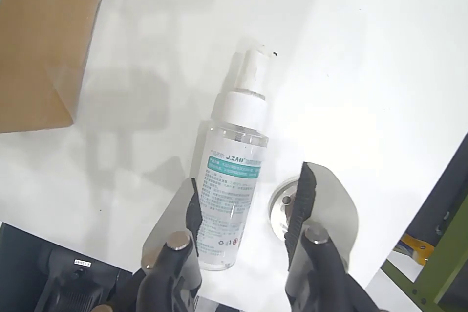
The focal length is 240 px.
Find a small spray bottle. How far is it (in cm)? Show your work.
Position in the image: (235, 144)
Edge pixels: (203, 152), (260, 167)
Apparent size = √((260 - 203)² + (167 - 152)²) = 59 px
Physical size ≈ 3.6 cm
Depth = focal length · physical size / apparent size = 240 · 3.6 / 59 = 14.6 cm
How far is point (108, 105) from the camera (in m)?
0.162
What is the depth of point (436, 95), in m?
0.167
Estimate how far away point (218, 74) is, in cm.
15.9
